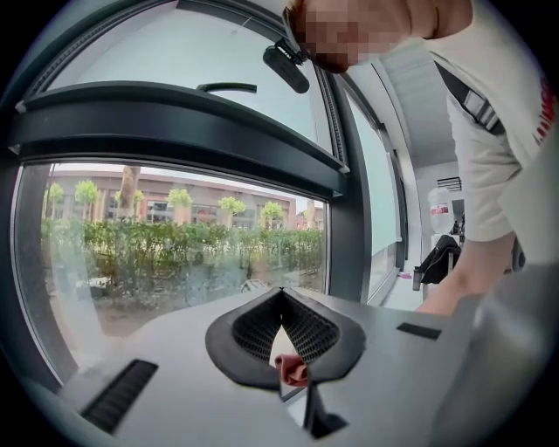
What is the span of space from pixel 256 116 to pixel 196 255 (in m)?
0.279

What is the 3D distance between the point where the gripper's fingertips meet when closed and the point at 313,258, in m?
0.325

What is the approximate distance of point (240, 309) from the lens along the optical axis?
7.0 centimetres

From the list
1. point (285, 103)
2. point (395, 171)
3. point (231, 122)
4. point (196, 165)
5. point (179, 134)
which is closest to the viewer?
point (179, 134)

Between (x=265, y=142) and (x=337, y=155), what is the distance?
25.6 centimetres

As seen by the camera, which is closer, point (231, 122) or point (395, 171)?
point (231, 122)

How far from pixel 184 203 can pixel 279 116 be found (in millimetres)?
327

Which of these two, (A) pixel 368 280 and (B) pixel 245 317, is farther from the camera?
(A) pixel 368 280

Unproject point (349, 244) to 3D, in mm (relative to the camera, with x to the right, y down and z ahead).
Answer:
(215, 63, 379)

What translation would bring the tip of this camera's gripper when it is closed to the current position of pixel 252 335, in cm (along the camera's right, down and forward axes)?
(-2.6, 1.8, -4.1)

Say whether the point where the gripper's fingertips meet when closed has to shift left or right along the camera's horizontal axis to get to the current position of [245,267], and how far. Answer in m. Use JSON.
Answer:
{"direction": "left", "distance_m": 0.086}

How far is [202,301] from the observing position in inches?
8.72

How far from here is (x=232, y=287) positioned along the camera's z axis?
0.262m

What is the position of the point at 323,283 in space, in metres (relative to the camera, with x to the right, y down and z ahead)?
(0.154, 0.214, 0.437)

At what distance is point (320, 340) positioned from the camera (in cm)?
6.2

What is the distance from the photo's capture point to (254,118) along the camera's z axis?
0.195 metres

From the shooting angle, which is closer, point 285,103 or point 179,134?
point 179,134

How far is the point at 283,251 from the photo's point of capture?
346 mm

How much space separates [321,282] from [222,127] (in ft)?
1.672

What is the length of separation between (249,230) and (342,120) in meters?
0.479

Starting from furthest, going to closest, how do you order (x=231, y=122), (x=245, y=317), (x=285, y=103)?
(x=285, y=103) > (x=231, y=122) > (x=245, y=317)

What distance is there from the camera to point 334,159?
332mm

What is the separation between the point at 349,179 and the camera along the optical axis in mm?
374

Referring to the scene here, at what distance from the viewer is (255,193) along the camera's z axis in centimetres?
29.9

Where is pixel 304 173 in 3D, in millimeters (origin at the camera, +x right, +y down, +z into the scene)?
(52, -110, 275)

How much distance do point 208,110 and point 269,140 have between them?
114mm

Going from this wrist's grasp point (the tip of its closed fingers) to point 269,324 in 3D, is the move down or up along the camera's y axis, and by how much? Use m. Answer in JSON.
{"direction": "down", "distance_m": 0.023}
